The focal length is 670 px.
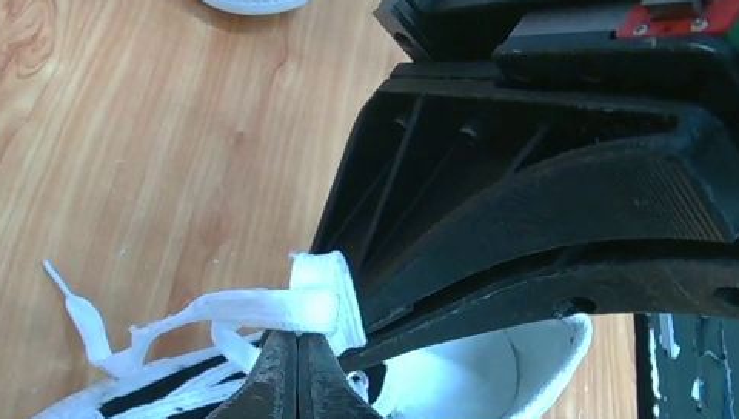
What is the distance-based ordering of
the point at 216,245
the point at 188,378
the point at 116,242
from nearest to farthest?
the point at 188,378, the point at 116,242, the point at 216,245

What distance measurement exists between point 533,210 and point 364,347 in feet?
0.198

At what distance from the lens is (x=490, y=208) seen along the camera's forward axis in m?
0.131

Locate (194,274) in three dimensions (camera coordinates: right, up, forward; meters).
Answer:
(-0.075, -0.028, 0.280)

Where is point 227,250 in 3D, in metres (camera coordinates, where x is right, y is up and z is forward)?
(-0.064, -0.018, 0.292)

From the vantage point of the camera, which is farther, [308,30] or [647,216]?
[308,30]

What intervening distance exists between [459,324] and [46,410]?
0.147 m

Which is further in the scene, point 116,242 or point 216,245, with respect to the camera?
point 216,245

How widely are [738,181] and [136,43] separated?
271mm

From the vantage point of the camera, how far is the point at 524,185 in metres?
0.124

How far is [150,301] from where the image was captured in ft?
0.869

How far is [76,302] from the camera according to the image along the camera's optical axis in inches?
9.75

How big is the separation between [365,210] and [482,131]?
41 millimetres

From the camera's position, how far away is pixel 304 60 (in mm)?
359

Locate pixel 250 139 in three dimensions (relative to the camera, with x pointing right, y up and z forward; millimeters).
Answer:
(-58, 34, 322)

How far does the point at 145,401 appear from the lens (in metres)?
0.210

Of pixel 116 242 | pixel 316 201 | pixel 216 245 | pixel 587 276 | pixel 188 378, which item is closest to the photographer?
pixel 587 276

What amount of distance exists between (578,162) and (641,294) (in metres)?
0.042

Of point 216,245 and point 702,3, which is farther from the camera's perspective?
point 216,245

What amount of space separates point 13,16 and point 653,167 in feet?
0.907

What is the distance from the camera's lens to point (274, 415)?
0.306 feet

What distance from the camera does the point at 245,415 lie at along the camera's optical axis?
0.093 m

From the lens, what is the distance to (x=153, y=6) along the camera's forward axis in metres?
0.322
